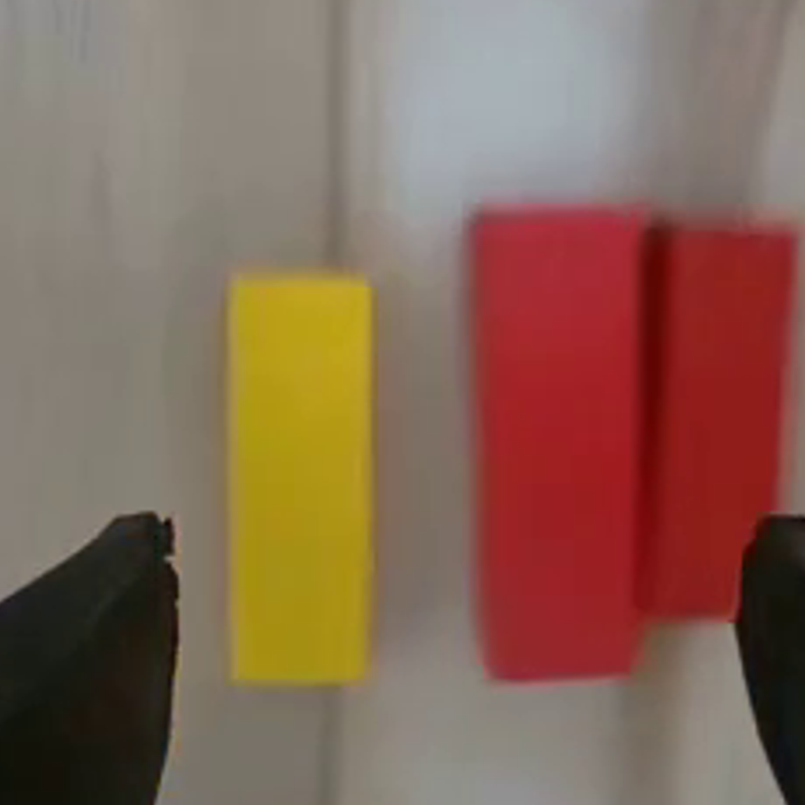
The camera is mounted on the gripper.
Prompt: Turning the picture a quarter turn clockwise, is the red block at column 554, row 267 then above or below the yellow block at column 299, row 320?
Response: below

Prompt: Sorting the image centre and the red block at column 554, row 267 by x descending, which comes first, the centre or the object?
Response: the object

